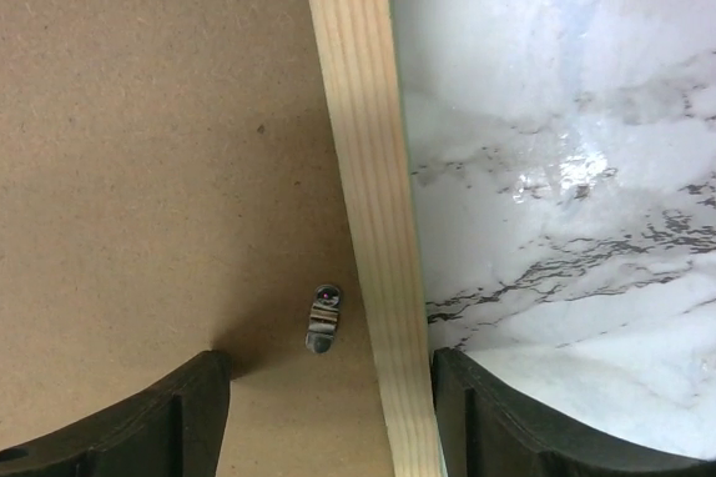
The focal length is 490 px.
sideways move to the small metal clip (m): 0.002 to the left
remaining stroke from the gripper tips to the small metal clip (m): 0.011
